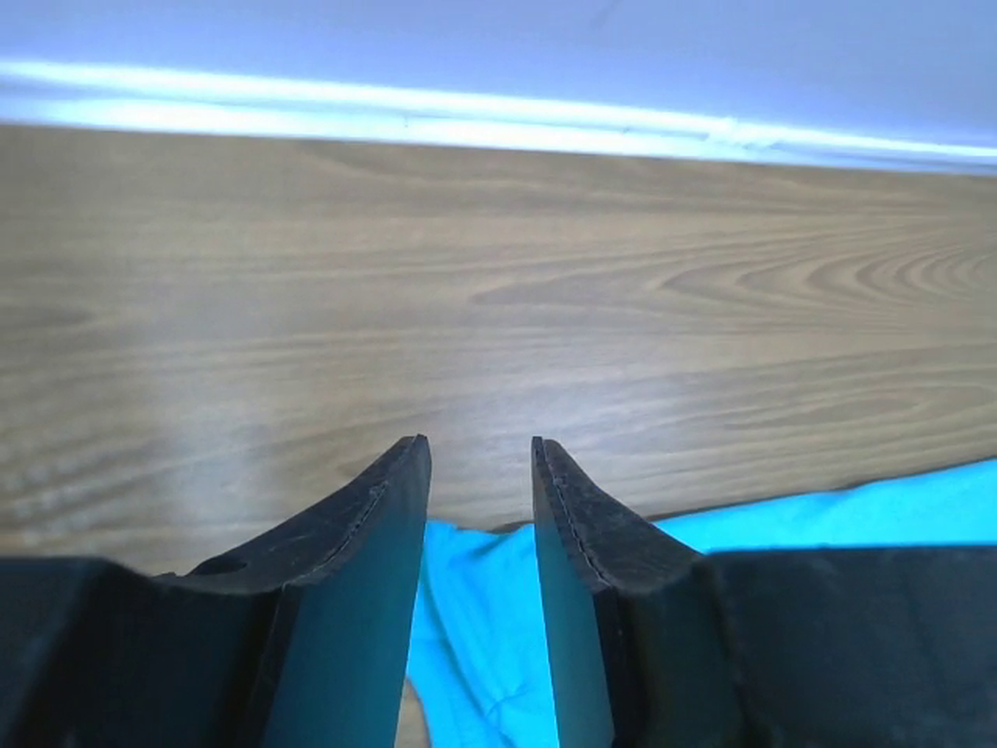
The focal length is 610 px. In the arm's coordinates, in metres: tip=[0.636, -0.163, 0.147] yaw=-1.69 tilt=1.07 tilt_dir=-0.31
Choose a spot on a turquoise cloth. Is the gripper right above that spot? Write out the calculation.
Turquoise cloth: pixel (479, 673)
Going straight down, the gripper lands at: (403, 459)
Error right in the image: about 0.031 m
Error up in the image: about -0.088 m
Image right, in the arm's axes = (cos(yaw), sin(yaw)) = (cos(-1.69), sin(-1.69)) = (-0.119, -0.993)
Image up, in the arm's axes = (-sin(yaw), cos(yaw)) = (0.993, -0.119)
Move = error right * image right + error up * image up = 0.031 * (-0.119, -0.993) + (-0.088) * (0.993, -0.119) = (-0.091, -0.020) m
Goal = tip + move = (0.636, -0.163) + (-0.091, -0.020) = (0.545, -0.183) m
Distance to move = sqrt((-0.091)^2 + (-0.020)^2) = 0.093 m
Lined up (within 0.02 m)? 0.093 >= 0.02, so no
